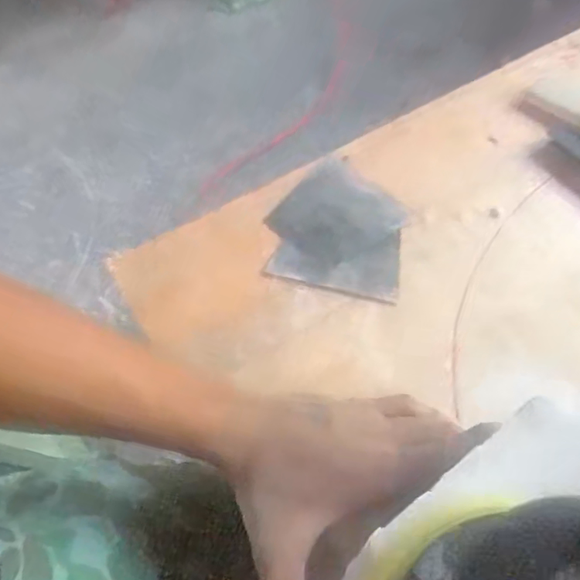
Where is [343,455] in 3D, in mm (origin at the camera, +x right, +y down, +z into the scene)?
(30, 93, 311)

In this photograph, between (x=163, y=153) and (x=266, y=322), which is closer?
(x=266, y=322)

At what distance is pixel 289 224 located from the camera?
0.46 meters

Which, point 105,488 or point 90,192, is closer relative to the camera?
point 105,488

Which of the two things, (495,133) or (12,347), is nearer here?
(12,347)

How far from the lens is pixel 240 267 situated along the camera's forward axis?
45.3 cm

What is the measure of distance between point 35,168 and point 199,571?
1.79 metres

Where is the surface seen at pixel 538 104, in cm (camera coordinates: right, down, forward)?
(24.1, -18.0, 53.7)

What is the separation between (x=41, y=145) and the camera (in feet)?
6.10

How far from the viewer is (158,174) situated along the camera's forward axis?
1731 mm

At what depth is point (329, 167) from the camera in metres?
0.50

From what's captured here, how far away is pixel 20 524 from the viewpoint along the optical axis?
1.063ft

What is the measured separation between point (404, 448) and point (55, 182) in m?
1.78

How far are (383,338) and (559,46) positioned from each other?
0.42m

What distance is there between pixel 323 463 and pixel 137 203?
5.101 ft

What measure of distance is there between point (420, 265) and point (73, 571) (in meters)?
0.32

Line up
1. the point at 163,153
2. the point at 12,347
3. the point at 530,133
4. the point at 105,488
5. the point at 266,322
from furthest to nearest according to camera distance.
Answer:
1. the point at 163,153
2. the point at 530,133
3. the point at 266,322
4. the point at 105,488
5. the point at 12,347

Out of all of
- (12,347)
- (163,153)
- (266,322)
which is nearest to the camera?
(12,347)

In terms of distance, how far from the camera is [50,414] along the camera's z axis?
28.1cm

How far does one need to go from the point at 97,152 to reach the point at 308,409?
1.70 meters

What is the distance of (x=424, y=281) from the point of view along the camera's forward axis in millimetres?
435

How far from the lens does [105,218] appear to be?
1773 millimetres

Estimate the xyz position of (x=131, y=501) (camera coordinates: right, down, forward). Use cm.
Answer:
(-10.4, 13.9, 36.3)
